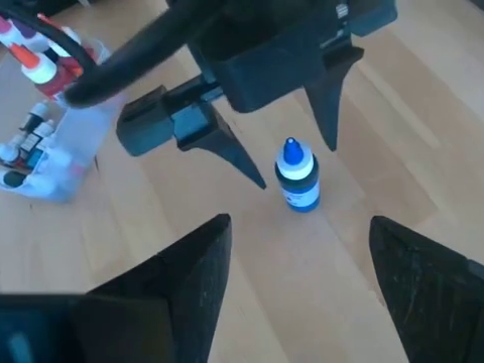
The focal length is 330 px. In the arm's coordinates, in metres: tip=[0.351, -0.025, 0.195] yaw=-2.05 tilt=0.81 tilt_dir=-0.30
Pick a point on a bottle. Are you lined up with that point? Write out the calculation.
Bottle: at (296, 162)
Where the gripper would land if lowered straight down: (324, 295)
Error right in the image ≈ -0.011 m
Error up in the image ≈ 0.084 m
Image right, in the arm's axes = (cos(yaw), sin(yaw)) = (cos(-2.05), sin(-2.05)) = (-0.461, -0.887)
Image up, in the arm's axes = (-sin(yaw), cos(yaw)) = (0.887, -0.461)
Move = error right × image right + error up × image up = -0.011 × (-0.461, -0.887) + 0.084 × (0.887, -0.461) = (0.080, -0.029) m
New position = tip + move = (0.351, -0.025) + (0.080, -0.029) = (0.431, -0.054) m
Distance to move = √(0.080² + (-0.029)²) = 0.085 m
Lined up (within 0.02 m)? 0.085 ≥ 0.02, so no
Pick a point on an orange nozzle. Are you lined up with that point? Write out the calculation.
Orange nozzle: at (27, 58)
Where the gripper would land if lowered straight down: (324, 295)
Error right in the image ≈ -0.263 m
Error up in the image ≈ 0.207 m
Image right, in the arm's axes = (cos(yaw), sin(yaw)) = (cos(-2.05), sin(-2.05)) = (-0.461, -0.887)
Image up, in the arm's axes = (-sin(yaw), cos(yaw)) = (0.887, -0.461)
Move = error right × image right + error up × image up = -0.263 × (-0.461, -0.887) + 0.207 × (0.887, -0.461) = (0.305, 0.138) m
New position = tip + move = (0.351, -0.025) + (0.305, 0.138) = (0.656, 0.113) m
Distance to move = √(0.305² + 0.138²) = 0.335 m
Lined up (within 0.02 m)? 0.335 ≥ 0.02, so no
